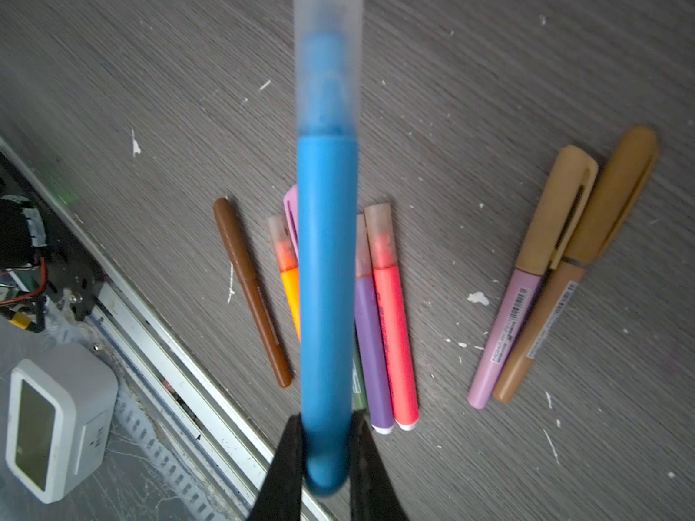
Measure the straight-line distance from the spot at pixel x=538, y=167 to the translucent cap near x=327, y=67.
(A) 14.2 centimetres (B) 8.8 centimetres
(A) 14.2 centimetres
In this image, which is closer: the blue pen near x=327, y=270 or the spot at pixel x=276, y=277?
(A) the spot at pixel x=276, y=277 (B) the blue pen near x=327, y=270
(B) the blue pen near x=327, y=270
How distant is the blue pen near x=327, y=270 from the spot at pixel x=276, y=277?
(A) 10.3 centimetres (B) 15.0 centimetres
(B) 15.0 centimetres
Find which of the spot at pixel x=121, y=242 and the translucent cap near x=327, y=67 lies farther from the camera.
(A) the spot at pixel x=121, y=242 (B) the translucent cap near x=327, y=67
(A) the spot at pixel x=121, y=242
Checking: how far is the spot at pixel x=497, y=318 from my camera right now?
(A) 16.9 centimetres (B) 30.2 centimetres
(A) 16.9 centimetres
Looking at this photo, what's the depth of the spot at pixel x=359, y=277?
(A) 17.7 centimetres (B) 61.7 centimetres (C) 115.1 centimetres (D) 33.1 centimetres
(A) 17.7 centimetres
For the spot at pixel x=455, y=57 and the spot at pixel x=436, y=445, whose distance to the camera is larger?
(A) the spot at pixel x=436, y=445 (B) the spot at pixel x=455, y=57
(A) the spot at pixel x=436, y=445
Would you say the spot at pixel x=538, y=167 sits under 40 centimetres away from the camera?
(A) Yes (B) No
(A) Yes
